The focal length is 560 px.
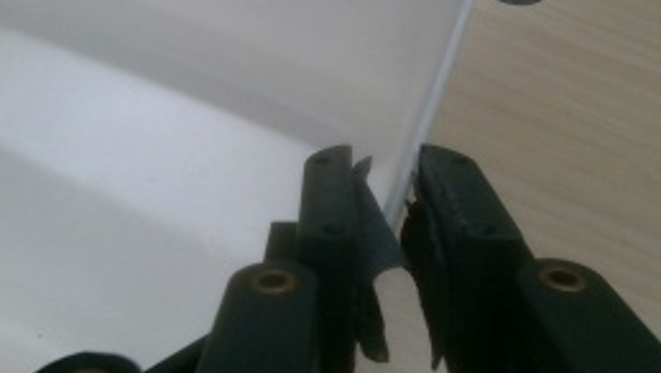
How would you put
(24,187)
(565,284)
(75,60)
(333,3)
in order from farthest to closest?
(75,60), (24,187), (333,3), (565,284)

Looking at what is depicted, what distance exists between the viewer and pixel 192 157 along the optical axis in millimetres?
266

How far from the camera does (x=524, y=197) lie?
0.271 metres

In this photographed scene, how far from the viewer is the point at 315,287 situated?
69mm

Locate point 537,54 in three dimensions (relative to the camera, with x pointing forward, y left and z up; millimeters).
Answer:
(309, -117, 74)

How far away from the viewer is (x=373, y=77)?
24.3 cm

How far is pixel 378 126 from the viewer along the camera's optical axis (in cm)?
25.8

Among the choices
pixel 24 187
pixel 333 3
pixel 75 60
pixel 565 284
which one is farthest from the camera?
pixel 75 60

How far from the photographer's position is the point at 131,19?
0.885 feet

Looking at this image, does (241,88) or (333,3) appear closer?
(333,3)

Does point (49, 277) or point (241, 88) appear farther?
point (241, 88)

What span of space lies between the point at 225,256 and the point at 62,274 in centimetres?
7.0

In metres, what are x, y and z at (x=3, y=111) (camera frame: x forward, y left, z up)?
(0.270, 0.160, 0.037)

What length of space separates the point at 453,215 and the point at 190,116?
8.55 inches

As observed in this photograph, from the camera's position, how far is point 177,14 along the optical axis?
0.260m

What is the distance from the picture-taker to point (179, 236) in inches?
9.83

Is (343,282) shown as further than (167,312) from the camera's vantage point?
No

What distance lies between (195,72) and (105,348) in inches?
5.28

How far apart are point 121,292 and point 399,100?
145 mm

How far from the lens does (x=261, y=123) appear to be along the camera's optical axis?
274 millimetres

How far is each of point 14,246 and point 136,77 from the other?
9.8 centimetres

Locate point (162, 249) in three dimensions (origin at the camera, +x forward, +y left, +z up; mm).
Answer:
(247, 74, -27)

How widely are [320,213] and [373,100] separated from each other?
0.176 m
